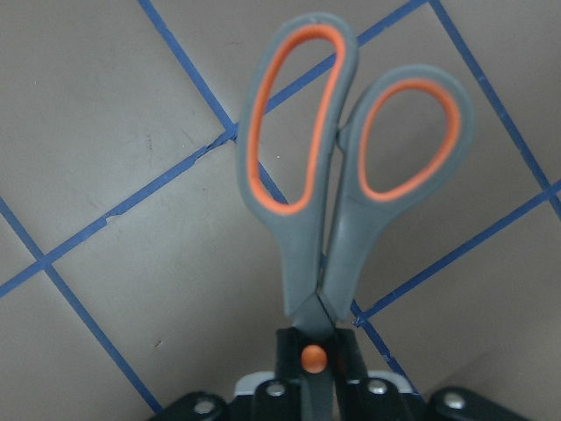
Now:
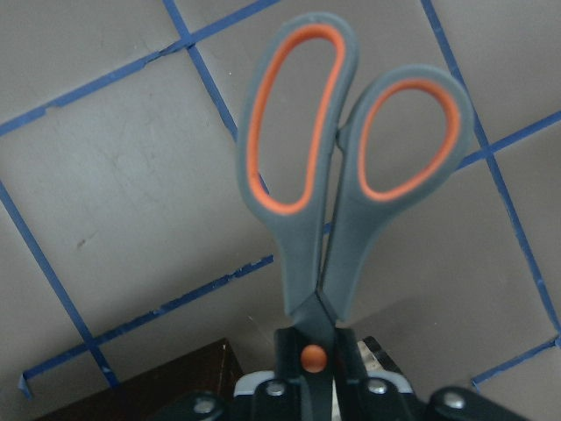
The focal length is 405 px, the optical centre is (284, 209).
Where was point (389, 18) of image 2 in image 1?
hidden
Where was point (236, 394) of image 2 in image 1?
on the gripper
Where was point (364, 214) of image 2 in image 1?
moved
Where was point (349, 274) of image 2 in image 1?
moved
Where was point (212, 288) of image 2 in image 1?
hidden
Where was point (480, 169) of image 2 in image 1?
[544, 211]
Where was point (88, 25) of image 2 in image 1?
[135, 133]
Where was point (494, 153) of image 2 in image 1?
[557, 193]
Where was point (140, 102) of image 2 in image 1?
[195, 197]
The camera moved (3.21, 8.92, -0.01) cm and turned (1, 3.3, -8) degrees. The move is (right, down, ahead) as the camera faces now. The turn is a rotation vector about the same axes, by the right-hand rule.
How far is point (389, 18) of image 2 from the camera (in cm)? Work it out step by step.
In image 1: hidden, so can't triangulate
Depth ≈ 41.6 cm
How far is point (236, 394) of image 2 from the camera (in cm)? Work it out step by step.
In image 1: it moves with the camera, so can't triangulate
Depth ≈ 11.9 cm
